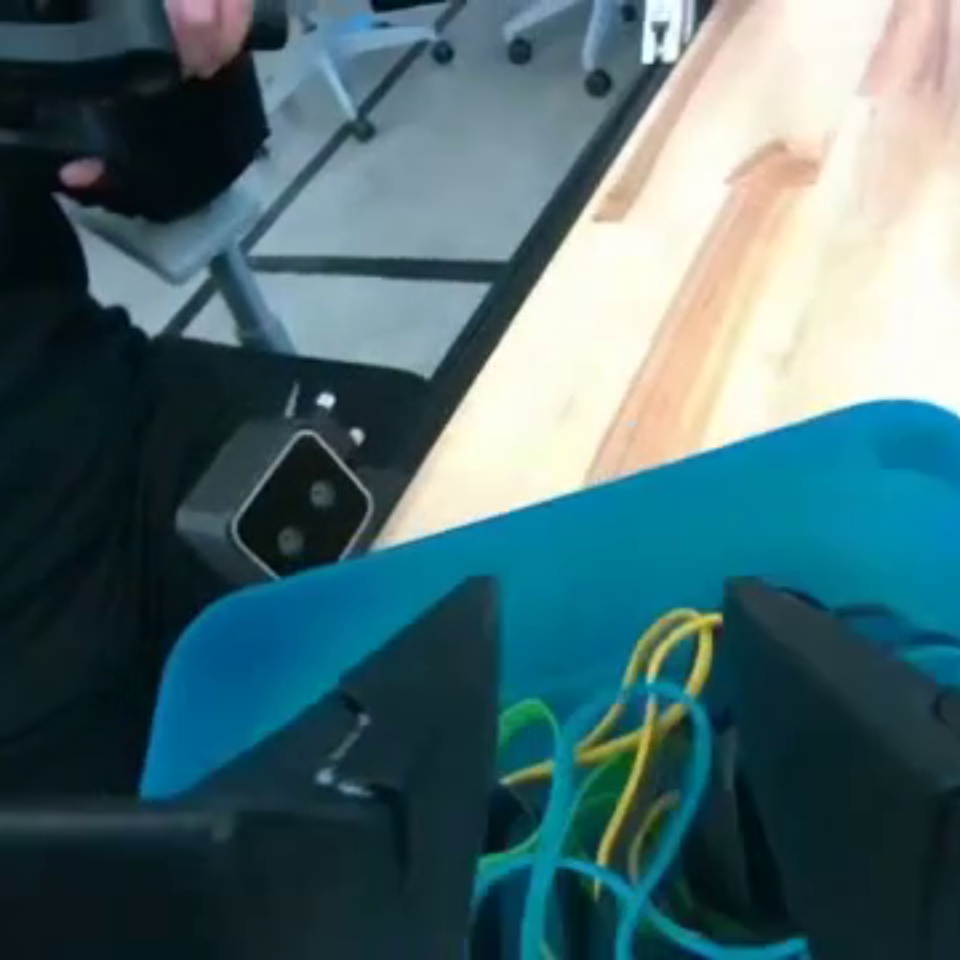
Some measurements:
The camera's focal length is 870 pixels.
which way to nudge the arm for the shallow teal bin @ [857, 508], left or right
Looks like right.
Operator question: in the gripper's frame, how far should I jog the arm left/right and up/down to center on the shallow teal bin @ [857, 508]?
Shift 61 mm right and 21 mm down.
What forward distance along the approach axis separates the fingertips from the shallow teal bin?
88 mm or so.
